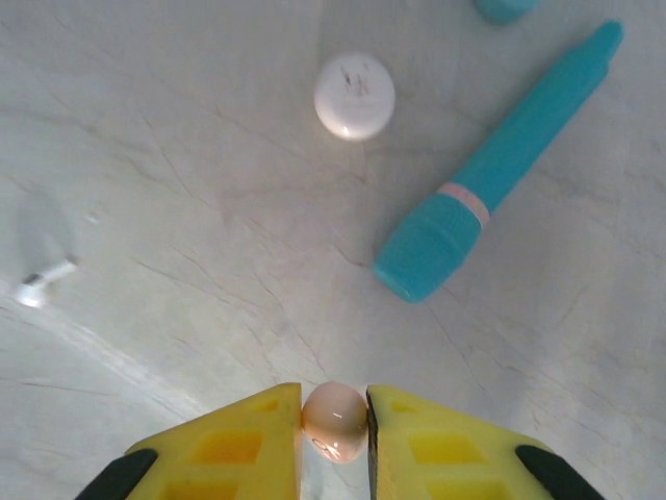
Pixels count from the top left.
The depth of the spot at (658, 211) minus the depth of the teal stick at (500, 177) comes out to 7.0 cm.
Seen from the camera, the white earbud at (42, 284) lies at a depth of 22.7 cm.
Of the spot at (292, 452) and the small white round case at (353, 96), the one nearer the lens is the spot at (292, 452).
The distance from the camera to the spot at (160, 155) comes out to 23.6 cm.
The camera sees the spot at (528, 424) at a depth of 30.4 cm.
